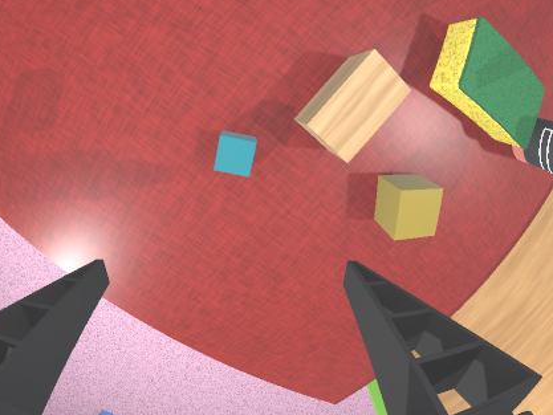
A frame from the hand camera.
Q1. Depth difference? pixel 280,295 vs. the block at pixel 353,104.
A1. about 93 millimeters

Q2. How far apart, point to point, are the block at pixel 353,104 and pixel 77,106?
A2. about 185 millimeters

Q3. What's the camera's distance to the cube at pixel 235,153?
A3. about 166 millimeters

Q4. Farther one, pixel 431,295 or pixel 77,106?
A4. pixel 431,295

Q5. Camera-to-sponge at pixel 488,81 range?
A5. about 144 millimeters

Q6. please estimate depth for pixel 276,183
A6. about 199 millimeters

